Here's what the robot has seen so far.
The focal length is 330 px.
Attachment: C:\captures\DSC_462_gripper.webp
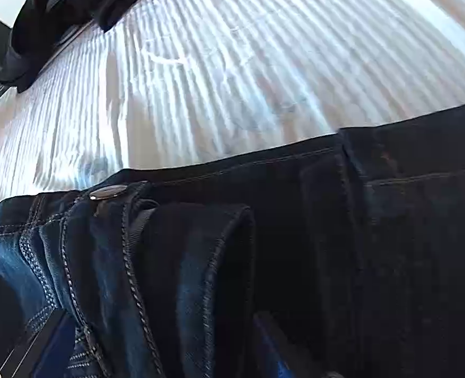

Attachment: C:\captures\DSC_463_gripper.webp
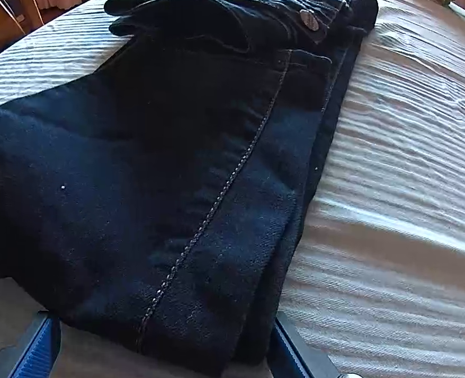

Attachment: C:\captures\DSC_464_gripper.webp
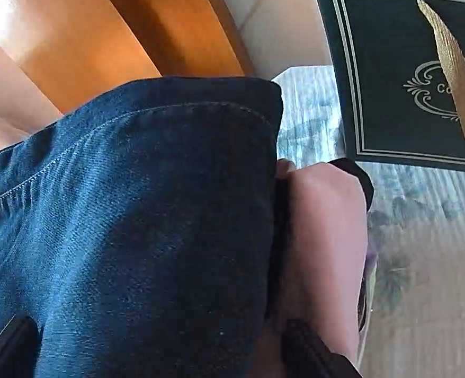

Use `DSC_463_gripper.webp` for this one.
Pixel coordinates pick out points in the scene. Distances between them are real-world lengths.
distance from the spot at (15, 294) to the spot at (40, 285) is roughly 3.8 cm
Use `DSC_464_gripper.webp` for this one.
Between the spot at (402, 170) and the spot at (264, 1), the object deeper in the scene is the spot at (264, 1).
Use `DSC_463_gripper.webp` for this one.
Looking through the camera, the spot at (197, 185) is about 14.2 cm away.
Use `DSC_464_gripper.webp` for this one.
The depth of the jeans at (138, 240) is 8.0 cm.
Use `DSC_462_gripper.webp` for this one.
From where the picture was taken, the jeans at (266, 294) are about 12.6 cm away.
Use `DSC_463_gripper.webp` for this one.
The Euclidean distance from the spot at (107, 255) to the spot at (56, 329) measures 3.4 cm.
